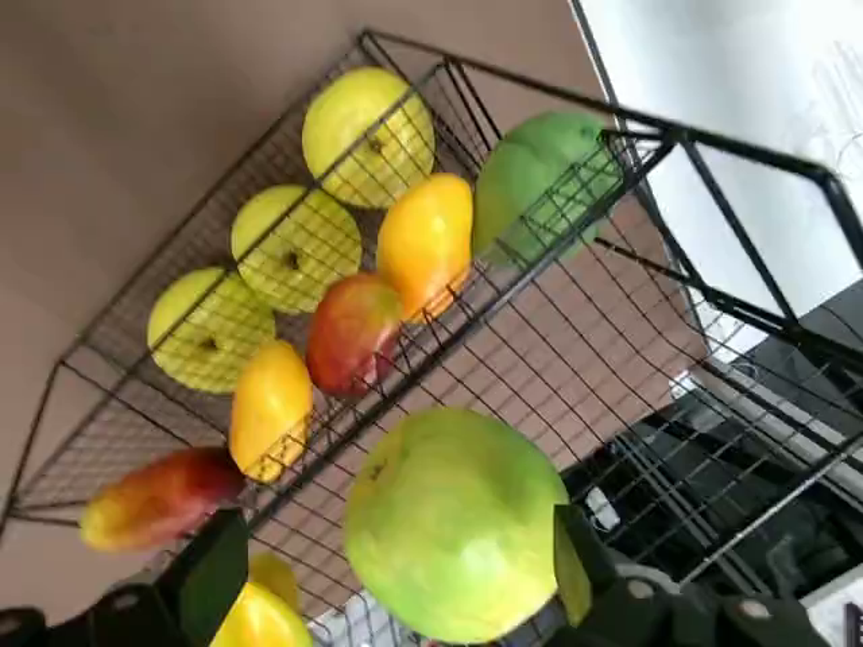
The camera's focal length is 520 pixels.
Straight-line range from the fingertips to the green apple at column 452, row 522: 3 centimetres.
